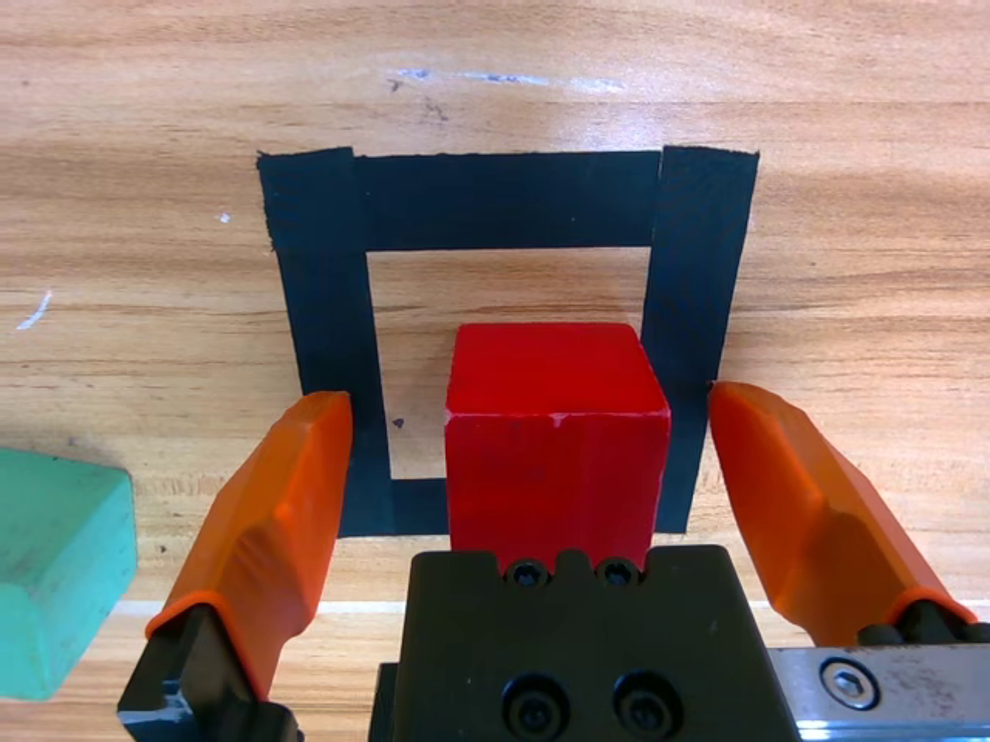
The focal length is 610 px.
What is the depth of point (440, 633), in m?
0.071
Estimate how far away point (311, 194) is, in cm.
12.8
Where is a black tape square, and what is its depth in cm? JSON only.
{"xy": [511, 201], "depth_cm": 12.8}
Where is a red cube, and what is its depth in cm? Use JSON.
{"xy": [554, 438], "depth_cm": 10.5}
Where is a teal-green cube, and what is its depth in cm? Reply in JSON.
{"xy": [54, 566], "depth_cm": 13.5}
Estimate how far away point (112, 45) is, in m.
0.115
